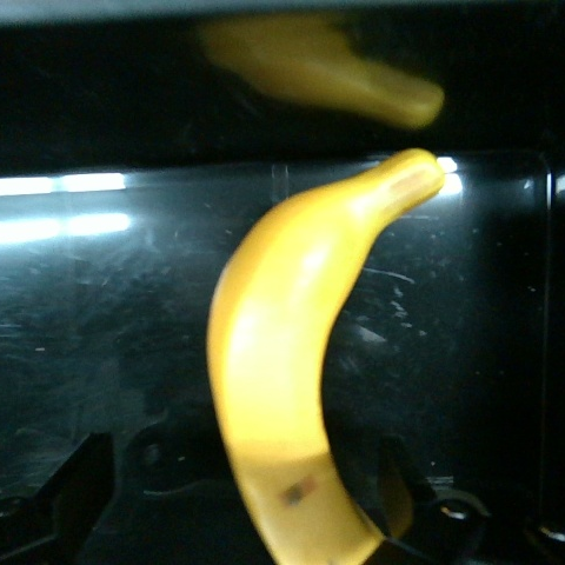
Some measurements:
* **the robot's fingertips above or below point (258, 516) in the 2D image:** Above
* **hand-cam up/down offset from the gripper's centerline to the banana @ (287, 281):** Up by 7 cm
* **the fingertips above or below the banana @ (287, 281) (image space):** Below
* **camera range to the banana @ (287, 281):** 13 cm
